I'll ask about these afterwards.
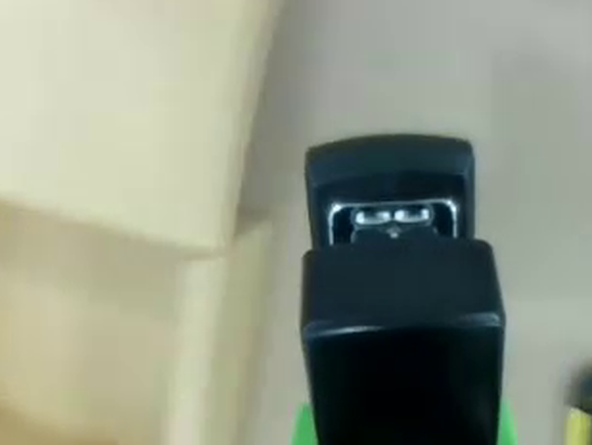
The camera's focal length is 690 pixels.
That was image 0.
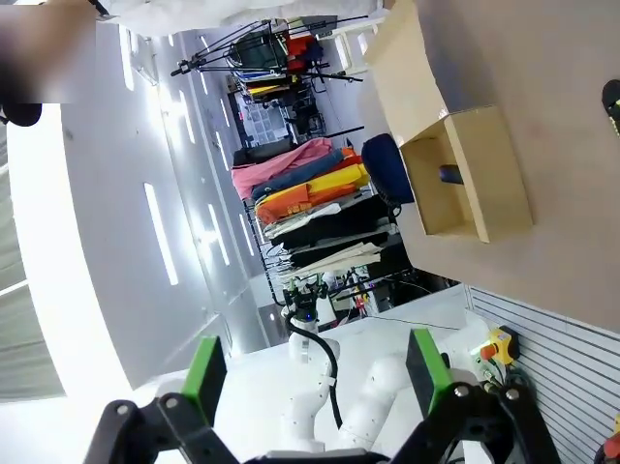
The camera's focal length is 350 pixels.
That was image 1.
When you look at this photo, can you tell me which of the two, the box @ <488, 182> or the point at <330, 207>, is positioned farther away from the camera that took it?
point at <330, 207>

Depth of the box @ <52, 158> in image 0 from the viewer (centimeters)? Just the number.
32.0

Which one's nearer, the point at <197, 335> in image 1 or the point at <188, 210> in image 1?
point at <197, 335> in image 1

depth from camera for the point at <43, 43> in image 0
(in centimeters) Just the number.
31.3

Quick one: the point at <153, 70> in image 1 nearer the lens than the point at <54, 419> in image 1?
No.

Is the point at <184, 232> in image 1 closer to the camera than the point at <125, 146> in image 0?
No.

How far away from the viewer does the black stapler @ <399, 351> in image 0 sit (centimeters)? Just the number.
9.8

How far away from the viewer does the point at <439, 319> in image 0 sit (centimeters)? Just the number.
9.6

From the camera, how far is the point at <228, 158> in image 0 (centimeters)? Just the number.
30.2

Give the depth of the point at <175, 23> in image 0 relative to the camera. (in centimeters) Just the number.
30.0

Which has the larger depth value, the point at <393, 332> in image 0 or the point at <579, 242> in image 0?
point at <579, 242> in image 0

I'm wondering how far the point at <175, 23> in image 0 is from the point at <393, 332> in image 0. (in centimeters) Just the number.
23.8

